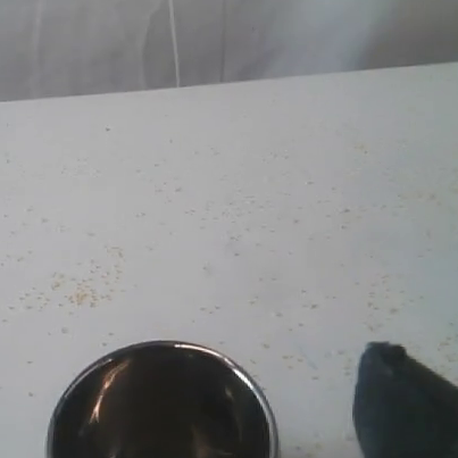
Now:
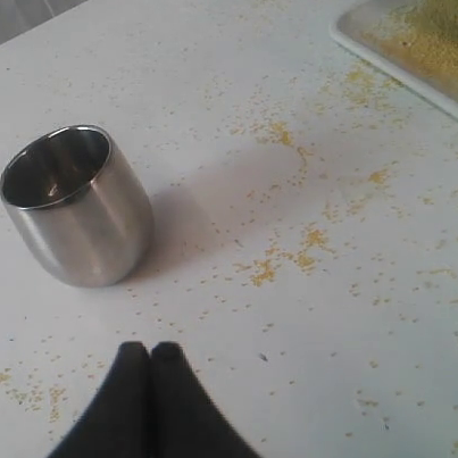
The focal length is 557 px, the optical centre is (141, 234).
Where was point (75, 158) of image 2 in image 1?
[188, 394]
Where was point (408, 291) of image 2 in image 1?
out of view
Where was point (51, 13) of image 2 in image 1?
[177, 80]
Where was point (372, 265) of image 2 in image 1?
out of view
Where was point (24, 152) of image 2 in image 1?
[113, 361]
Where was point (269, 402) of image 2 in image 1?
out of view
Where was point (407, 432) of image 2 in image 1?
out of view
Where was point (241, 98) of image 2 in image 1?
[427, 335]
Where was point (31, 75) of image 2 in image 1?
[132, 152]
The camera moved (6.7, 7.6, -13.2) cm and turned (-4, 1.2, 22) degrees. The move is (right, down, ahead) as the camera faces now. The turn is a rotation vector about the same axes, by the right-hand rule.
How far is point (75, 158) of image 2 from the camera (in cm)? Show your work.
In image 1: (188, 394)
Lens distortion: small
Corrected for the turn = (188, 394) rotated by (4, -1.2, -22) degrees = (224, 327)
Parallax in y = 327 − 158 = 169 px
Pixels from centre = 327 − 234 = 93 px
Depth = (focal length × move down − pixels from centre × move ahead) ÷ parallax = (557 × 7.6 − 93 × (-13.2)) ÷ 169 = (4233.2 − (-1227.6)) ÷ 169 = 5460.8 ÷ 169 = 32.3 cm
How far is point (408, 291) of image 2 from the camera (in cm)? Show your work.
In image 1: out of view, so can't triangulate
Depth ≈ 26.0 cm
